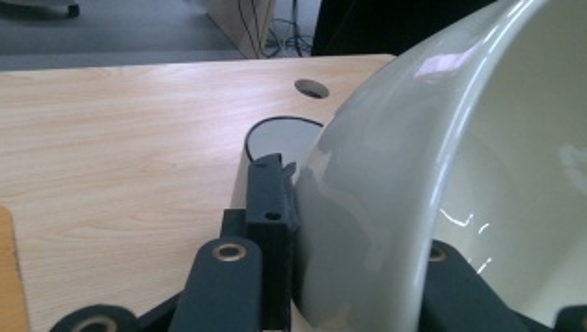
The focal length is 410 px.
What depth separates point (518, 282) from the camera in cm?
17.9

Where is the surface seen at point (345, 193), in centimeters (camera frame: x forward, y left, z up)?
(7.6, -1.0, -0.5)

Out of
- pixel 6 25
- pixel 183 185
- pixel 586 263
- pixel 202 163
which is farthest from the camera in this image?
pixel 6 25

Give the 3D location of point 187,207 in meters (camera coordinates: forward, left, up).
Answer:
(0.337, 0.090, -0.036)

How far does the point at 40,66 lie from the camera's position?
1.415m

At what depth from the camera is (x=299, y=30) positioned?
199.6cm

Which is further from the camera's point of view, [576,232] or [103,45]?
[103,45]

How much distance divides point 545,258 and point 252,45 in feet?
5.818

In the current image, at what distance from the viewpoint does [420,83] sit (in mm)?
73

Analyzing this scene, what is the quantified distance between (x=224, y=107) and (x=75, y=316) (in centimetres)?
42.3

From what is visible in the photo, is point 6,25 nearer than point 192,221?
No

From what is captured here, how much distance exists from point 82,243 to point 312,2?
6.570 ft

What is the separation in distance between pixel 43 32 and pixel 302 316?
6.282 feet

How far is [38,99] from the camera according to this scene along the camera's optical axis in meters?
0.388

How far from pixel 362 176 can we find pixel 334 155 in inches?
0.47

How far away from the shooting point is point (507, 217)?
18.0 centimetres

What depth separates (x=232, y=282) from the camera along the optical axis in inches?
2.53

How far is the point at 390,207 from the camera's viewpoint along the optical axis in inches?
2.58

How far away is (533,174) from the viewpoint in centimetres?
17.5

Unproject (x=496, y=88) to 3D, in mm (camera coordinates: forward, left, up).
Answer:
(154, -74, 28)

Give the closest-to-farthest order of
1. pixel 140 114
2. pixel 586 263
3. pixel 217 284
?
1. pixel 217 284
2. pixel 586 263
3. pixel 140 114

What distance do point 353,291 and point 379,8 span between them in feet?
5.388

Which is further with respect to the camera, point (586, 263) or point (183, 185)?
point (183, 185)
